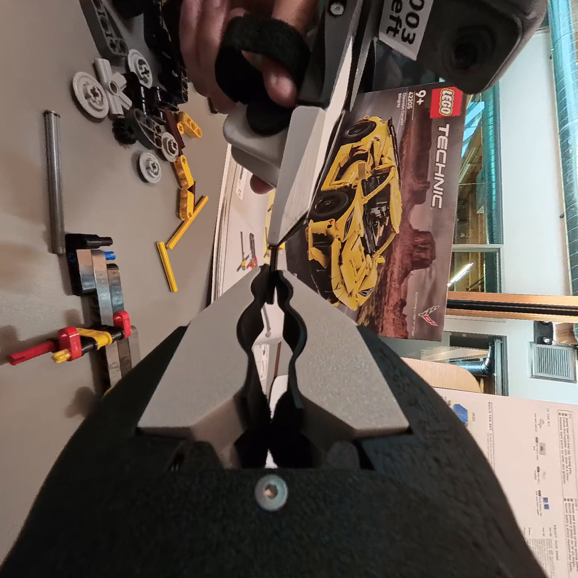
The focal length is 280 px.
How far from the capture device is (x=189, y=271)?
0.23m

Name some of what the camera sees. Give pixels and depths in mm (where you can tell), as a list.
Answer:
- thin black axle (272, 287)
- metal rod (54, 181): 125 mm

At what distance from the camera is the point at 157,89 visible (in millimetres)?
183

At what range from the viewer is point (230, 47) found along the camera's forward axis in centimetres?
13.2

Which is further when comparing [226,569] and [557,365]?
[557,365]

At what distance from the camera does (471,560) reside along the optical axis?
1.61 inches

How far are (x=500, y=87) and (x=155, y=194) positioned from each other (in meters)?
5.56

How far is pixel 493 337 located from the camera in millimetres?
3594

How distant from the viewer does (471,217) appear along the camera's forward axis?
442.8 cm

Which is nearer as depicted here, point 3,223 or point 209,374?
point 209,374

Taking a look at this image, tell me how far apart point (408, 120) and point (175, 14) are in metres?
0.37

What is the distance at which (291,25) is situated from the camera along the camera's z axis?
138 mm

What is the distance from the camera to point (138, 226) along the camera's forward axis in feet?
0.59

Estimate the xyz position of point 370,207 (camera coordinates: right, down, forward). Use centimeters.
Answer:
(12.8, -12.8, 45.5)

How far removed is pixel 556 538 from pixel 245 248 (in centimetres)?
65.2

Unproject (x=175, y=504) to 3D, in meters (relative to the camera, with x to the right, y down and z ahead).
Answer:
(-0.020, 0.038, 0.045)

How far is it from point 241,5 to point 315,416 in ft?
0.74

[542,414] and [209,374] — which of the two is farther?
[542,414]
